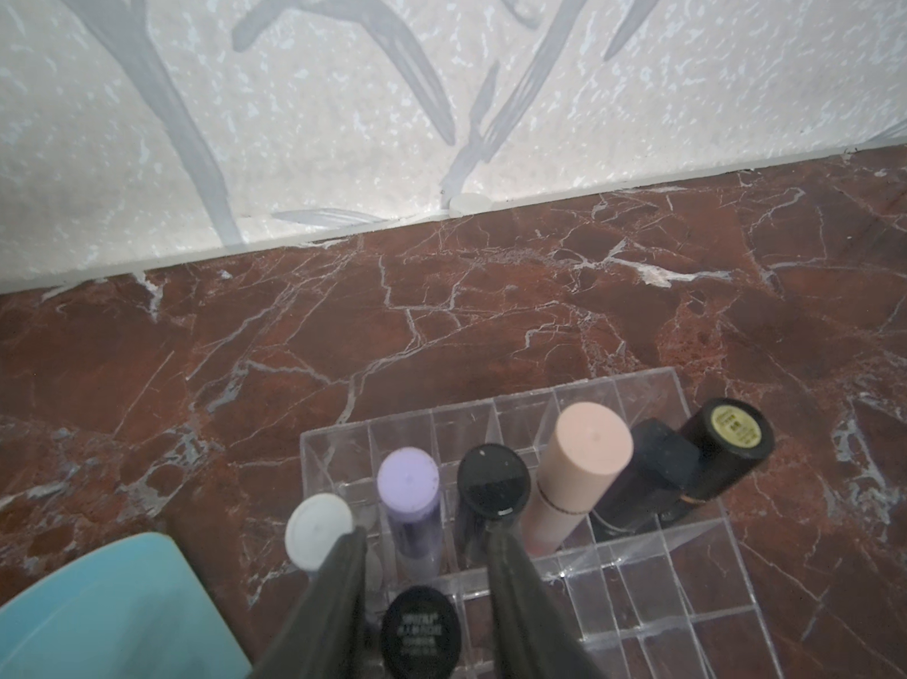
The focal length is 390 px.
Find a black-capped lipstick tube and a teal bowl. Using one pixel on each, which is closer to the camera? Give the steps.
Black-capped lipstick tube: at (420, 631), depth ≈ 9.5 cm
Teal bowl: at (85, 617), depth ≈ 16.9 cm
Depths: 9.5 < 16.9
Closer: black-capped lipstick tube
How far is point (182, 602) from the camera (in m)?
0.172
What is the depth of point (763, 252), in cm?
29.5
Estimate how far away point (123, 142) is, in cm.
28.4
